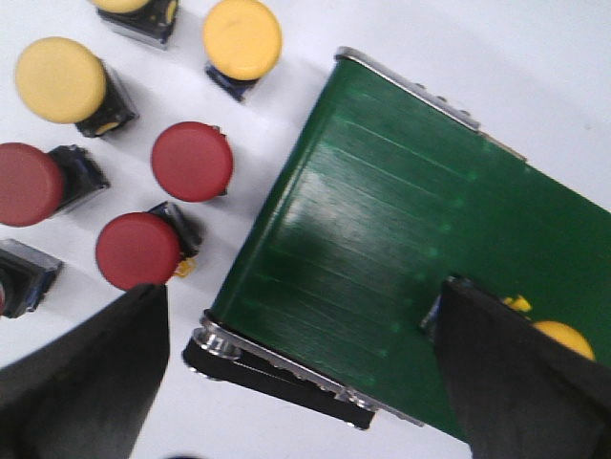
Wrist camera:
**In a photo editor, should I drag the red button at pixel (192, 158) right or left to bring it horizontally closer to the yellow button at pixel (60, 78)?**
Left

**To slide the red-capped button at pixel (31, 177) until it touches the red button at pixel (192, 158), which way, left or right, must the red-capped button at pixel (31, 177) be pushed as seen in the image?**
Right

